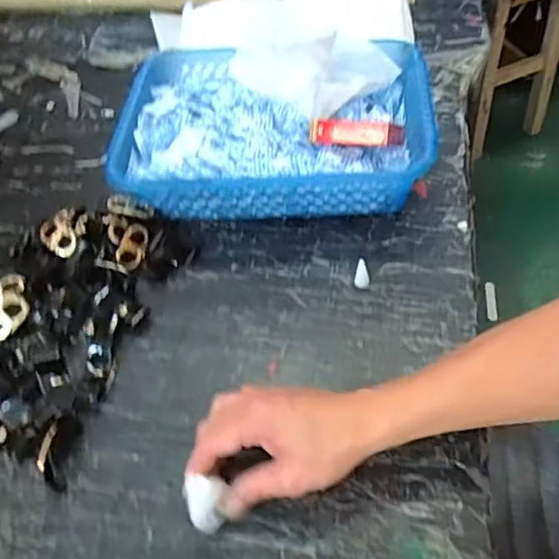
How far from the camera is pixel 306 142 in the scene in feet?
2.06

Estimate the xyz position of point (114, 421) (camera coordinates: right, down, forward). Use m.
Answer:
(-0.141, 0.123, 0.513)

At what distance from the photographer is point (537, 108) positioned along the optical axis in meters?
1.64

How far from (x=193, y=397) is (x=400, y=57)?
0.45 metres

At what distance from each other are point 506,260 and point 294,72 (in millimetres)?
1000

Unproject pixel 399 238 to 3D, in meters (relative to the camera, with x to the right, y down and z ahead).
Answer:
(0.126, -0.043, 0.593)

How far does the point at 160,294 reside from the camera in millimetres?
587

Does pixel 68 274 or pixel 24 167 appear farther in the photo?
pixel 24 167

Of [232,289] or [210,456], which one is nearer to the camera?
[210,456]

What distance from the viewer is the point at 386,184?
0.56 m

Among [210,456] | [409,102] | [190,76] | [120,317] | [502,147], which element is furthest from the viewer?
[502,147]

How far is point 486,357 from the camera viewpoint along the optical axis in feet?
1.31

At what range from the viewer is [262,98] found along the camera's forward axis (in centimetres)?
65.9

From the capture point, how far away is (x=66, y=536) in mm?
460

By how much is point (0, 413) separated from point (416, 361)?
1.183 feet

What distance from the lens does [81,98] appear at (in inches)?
31.78

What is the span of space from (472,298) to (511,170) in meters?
1.23

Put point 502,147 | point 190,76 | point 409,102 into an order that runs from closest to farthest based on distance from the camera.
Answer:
point 409,102, point 190,76, point 502,147

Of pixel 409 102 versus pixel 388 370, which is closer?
pixel 388 370

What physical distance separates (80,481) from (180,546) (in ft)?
0.34

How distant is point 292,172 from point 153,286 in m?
0.18

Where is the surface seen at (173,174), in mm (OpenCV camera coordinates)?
(-103, -104, 571)

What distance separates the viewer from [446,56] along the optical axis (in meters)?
0.76
